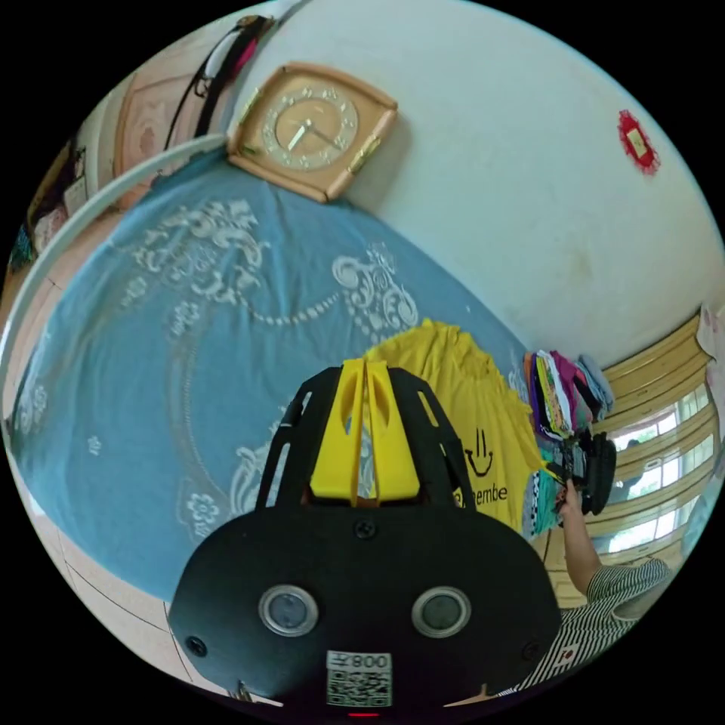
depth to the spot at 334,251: 57.8 cm
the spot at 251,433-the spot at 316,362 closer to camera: The spot at 251,433
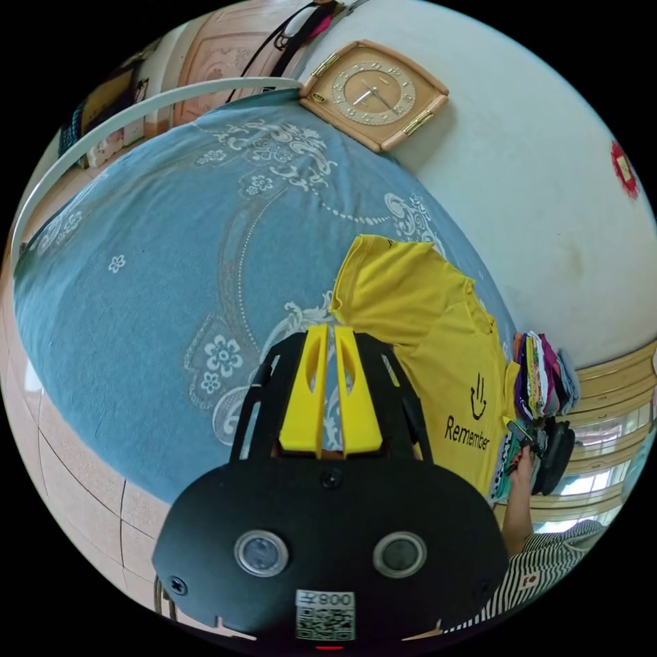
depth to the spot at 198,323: 22.4 cm
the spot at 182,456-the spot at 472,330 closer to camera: The spot at 182,456
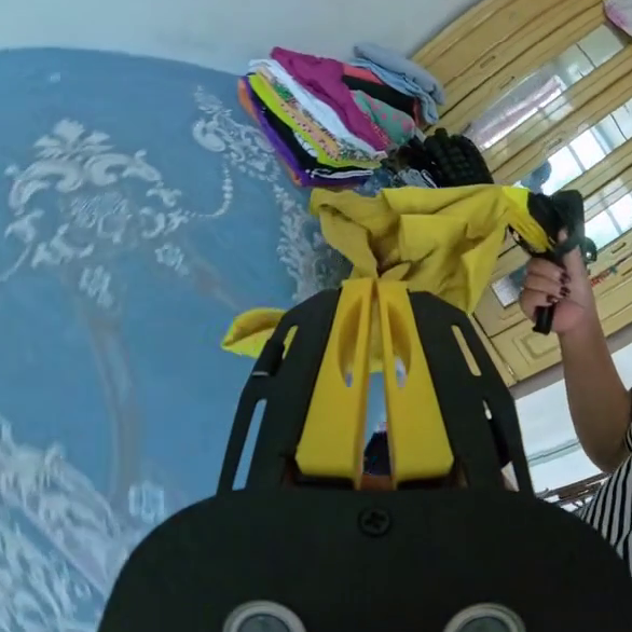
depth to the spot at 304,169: 47.4 cm
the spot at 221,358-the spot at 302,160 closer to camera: The spot at 221,358
